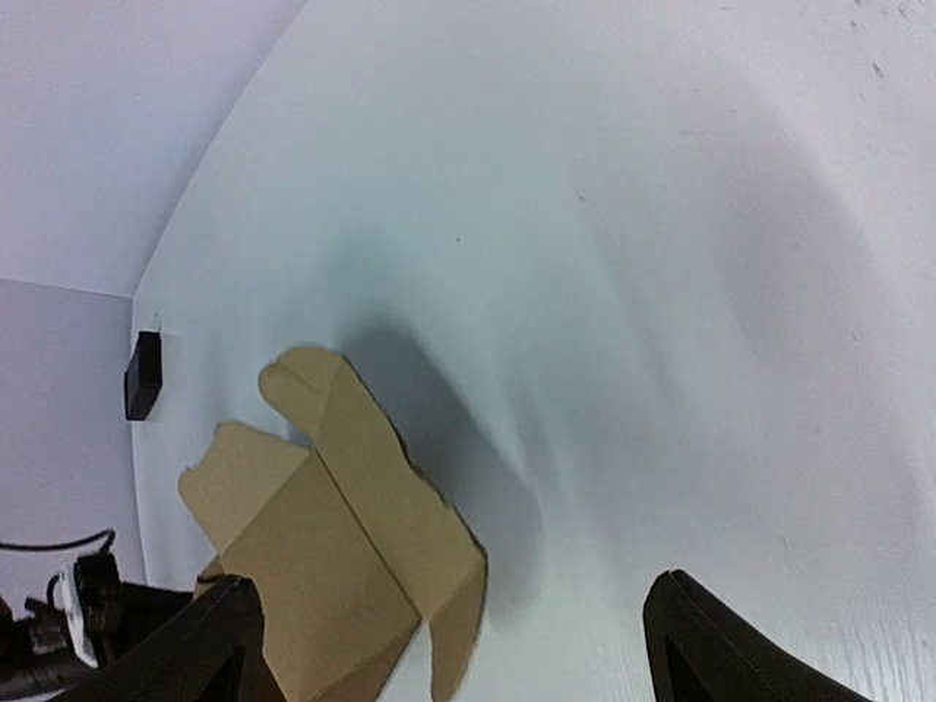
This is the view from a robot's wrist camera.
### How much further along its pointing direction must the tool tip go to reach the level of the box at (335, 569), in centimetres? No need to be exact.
around 8 cm

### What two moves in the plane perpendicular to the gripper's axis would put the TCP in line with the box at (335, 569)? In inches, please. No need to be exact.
2 in left / 4 in down

